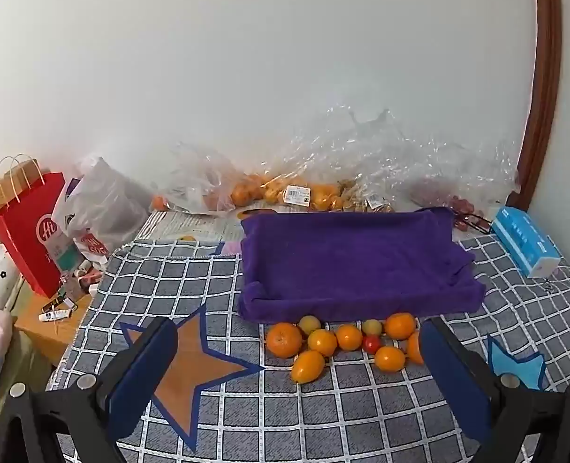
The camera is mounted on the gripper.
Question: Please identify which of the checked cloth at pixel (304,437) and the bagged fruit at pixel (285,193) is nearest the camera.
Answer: the checked cloth

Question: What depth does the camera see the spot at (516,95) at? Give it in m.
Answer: 0.507 meters

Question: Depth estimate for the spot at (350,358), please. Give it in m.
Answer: 0.313 meters

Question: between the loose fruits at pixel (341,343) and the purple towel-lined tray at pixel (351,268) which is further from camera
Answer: the purple towel-lined tray

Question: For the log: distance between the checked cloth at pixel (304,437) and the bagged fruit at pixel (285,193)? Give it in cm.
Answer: 46.1 centimeters

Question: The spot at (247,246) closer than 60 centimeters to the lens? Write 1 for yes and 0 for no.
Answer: 1

